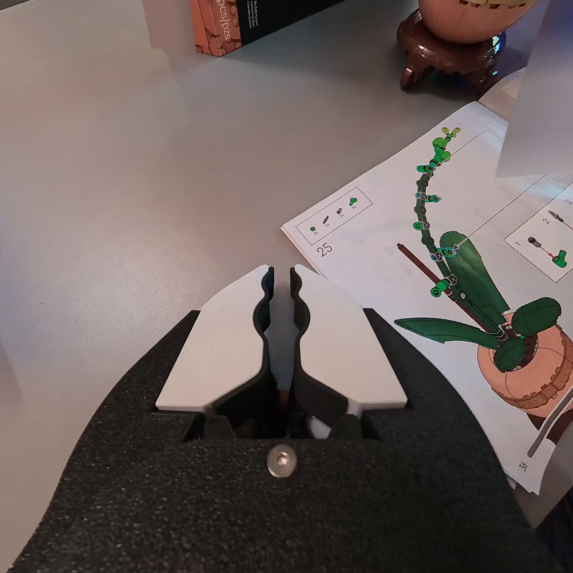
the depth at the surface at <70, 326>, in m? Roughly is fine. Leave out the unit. 0.14
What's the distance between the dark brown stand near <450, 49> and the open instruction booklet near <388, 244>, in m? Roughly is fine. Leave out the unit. 0.16
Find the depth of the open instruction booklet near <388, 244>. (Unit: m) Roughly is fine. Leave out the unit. 0.16
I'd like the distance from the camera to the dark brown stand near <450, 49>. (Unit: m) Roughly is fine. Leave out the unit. 0.19
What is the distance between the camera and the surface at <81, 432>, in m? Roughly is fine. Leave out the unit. 0.13
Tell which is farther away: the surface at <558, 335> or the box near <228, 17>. box near <228, 17>
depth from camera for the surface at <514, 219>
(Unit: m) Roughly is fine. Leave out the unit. 0.17
